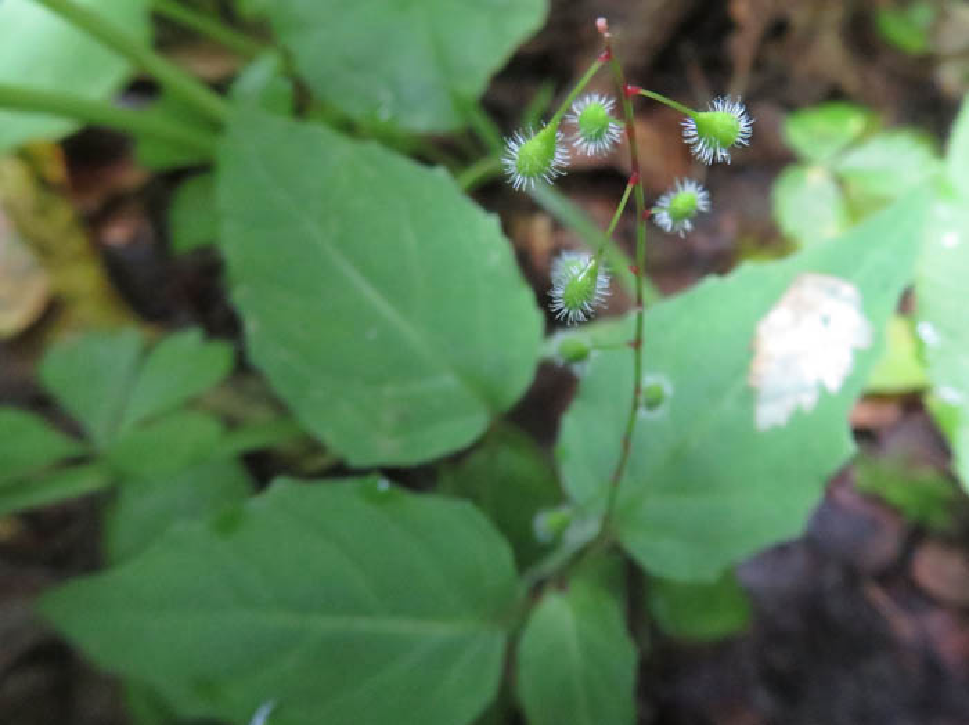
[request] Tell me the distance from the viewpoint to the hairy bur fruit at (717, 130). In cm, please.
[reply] 8.4 centimeters or so.
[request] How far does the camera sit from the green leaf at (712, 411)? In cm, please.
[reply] About 11.5 centimeters from the camera.
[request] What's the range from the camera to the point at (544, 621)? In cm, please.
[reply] I'd estimate 11.7 centimeters.
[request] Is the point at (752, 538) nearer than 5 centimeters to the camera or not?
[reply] no
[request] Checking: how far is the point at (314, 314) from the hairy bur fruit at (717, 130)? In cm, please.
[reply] Around 5.1 centimeters, point to point.
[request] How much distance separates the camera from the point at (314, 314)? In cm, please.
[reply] 11.9 centimeters from the camera.
